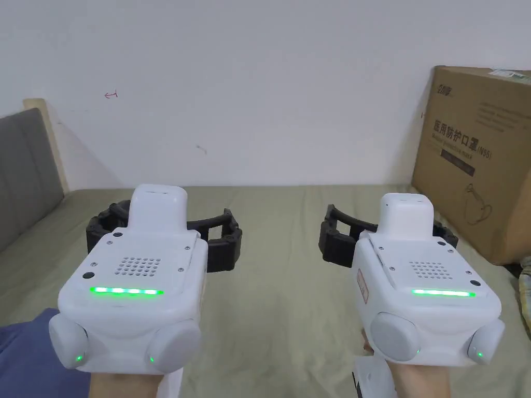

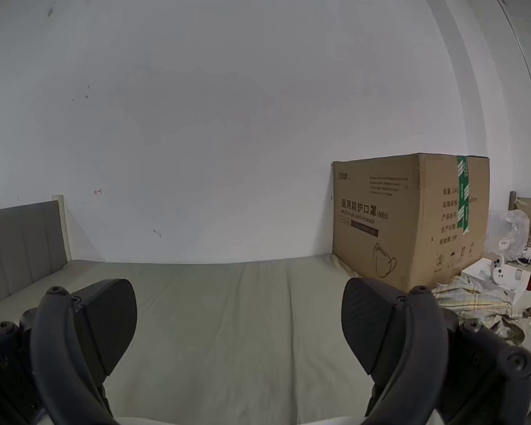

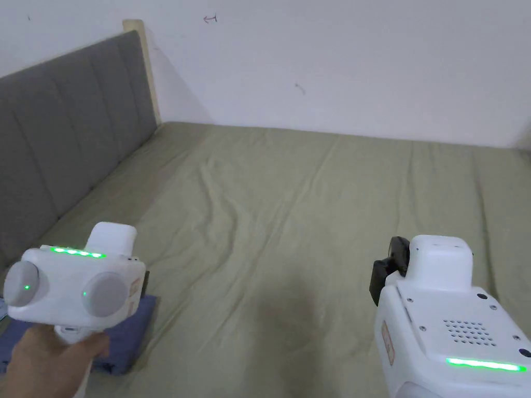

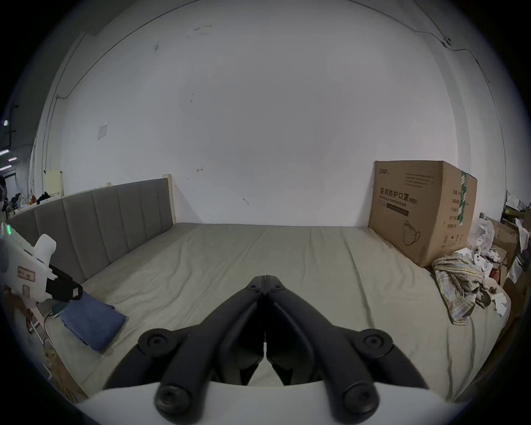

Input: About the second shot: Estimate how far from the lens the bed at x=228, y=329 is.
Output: ~589 mm
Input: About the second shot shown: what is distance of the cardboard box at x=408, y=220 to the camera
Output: ~630 mm
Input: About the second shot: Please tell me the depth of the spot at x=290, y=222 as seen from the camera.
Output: ~1148 mm
